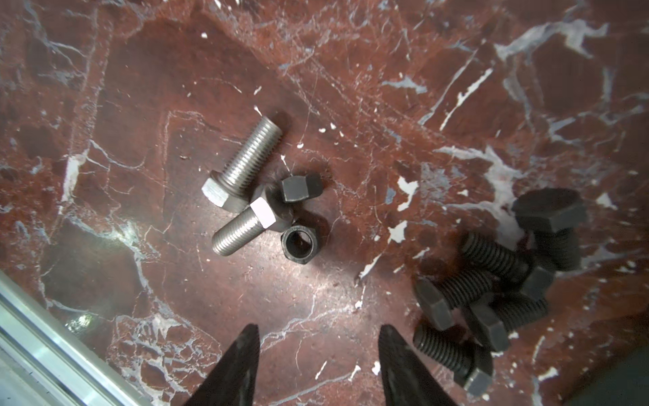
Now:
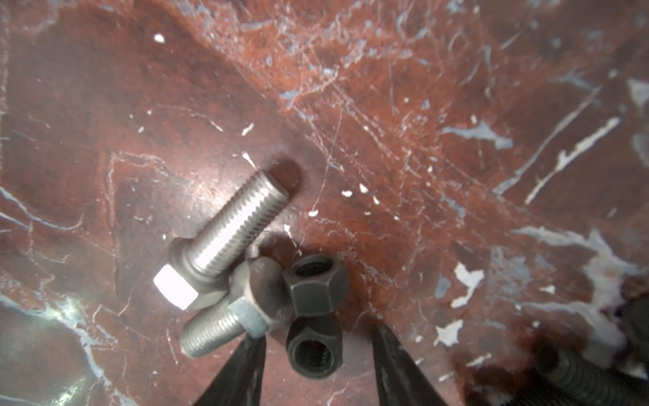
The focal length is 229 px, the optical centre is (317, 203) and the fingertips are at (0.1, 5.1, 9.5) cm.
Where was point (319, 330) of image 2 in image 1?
[304, 224]
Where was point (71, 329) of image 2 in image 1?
[128, 247]
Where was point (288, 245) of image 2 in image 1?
[284, 170]
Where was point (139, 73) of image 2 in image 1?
[190, 58]
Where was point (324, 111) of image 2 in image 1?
[306, 75]
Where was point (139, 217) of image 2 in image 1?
[183, 156]
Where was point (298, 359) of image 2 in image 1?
[288, 246]
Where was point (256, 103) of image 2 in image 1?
[263, 72]
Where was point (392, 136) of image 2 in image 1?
[350, 89]
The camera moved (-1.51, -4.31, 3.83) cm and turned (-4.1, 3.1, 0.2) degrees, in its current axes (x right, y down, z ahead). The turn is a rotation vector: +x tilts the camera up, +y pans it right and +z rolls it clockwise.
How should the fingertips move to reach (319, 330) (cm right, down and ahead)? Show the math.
Match in image 1: (304, 224)
Lens distortion: small
Without the rotation = (304, 224) rotated by (4.1, -3.1, -0.2) degrees = (292, 208)
Parallax in y = 208 - 330 = -122 px
Pixels from centre = 208 - 203 = 5 px
Depth = (focal length * move down - pixels from centre * move ahead) / parallax = (229 * (-4.31) - 5 * 3.83) / (-122) = (-986.99 - 19.15) / (-122) = -1006.14 / (-122) = 8.2 cm
Right of the camera ≈ 0.1 cm
Down from the camera ≈ 4.3 cm
Offset = (right, down, depth) - fingertips = (0.1, 4.3, 8.2) - (0.1, 5.1, 9.5) = (0.0, -0.8, -1.3) cm
Between the fingers? maybe
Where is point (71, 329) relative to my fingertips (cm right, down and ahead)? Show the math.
Match in image 1: (128, 247)
Lens distortion: small
Without the rotation = (128, 247) rotated by (4.1, -3.1, -0.2) degrees = (109, 233)
Parallax in y = 233 - 329 = -96 px
Pixels from centre = 233 - 203 = 30 px
Depth = (focal length * move down - pixels from centre * move ahead) / parallax = (229 * (-4.31) - 30 * 3.83) / (-96) = (-986.99 - 114.9) / (-96) = -1101.89 / (-96) = 11.5 cm
Right of the camera ≈ -12.4 cm
Down from the camera ≈ 5.9 cm
Offset = (right, down, depth) - fingertips = (-12.4, 5.9, 11.5) - (0.1, 5.1, 9.5) = (-12.5, 0.8, 2.0) cm
Between the fingers? no
